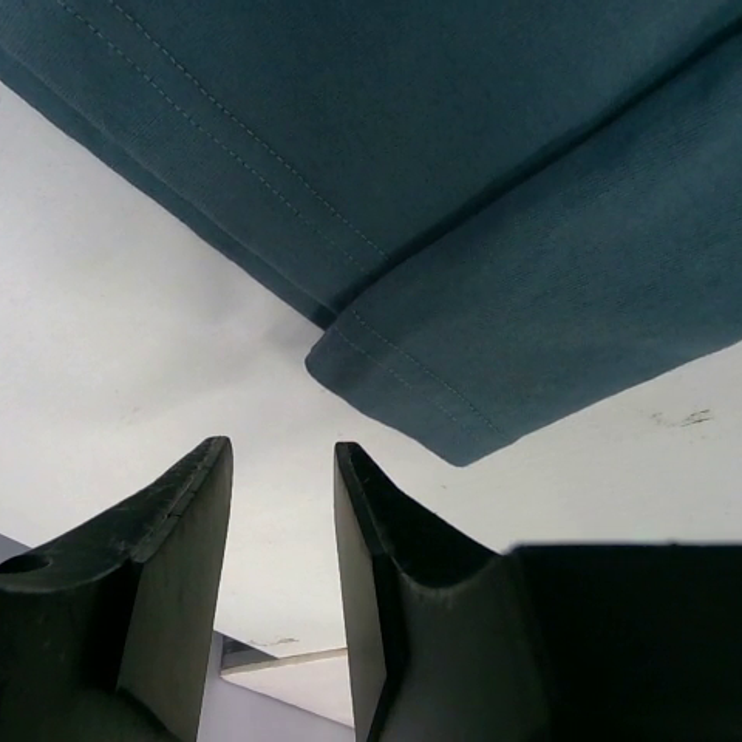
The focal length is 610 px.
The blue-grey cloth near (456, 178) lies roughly 7 cm from the fingertips.
